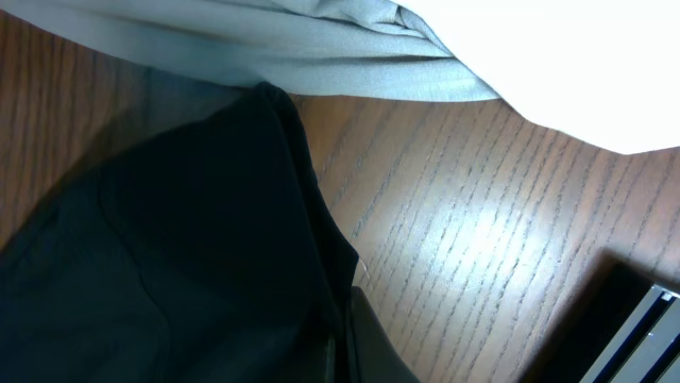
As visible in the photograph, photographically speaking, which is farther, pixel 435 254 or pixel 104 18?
pixel 435 254

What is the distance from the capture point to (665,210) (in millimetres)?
159

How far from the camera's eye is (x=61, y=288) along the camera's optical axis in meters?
0.171

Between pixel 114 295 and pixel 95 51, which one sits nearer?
pixel 95 51

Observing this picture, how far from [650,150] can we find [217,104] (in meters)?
0.184

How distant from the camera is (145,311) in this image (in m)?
0.178

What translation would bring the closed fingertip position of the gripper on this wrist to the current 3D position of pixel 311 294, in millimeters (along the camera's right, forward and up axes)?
(-12, 75, -16)

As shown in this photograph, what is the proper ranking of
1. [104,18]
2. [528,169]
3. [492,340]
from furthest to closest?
[492,340]
[528,169]
[104,18]

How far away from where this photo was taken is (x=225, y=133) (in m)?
0.149

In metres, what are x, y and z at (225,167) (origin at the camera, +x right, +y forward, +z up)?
(-0.049, 0.153, 0.010)

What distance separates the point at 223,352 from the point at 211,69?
0.468ft

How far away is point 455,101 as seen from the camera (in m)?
0.147

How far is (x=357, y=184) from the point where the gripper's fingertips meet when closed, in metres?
0.073

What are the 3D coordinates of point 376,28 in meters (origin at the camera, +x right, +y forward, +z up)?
(0.014, 0.122, 0.058)

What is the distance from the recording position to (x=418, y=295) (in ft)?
0.562

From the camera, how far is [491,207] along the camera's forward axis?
15.9cm

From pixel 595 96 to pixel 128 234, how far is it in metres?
0.211

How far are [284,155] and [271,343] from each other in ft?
0.328

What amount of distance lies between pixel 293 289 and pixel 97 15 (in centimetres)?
14.1

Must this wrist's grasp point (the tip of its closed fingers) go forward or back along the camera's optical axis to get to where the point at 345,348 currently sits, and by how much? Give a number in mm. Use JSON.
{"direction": "back", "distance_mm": 29}

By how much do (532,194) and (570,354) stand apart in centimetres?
8.7

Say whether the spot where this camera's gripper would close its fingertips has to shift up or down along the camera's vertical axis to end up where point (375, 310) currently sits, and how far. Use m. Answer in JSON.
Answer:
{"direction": "down", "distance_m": 0.026}

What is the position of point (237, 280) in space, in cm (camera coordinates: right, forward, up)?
(-4.9, 17.0, -4.5)

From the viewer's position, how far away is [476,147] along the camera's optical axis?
0.499 ft

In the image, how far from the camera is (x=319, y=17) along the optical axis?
0.416 feet

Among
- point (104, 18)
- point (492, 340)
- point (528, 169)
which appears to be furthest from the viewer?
point (492, 340)
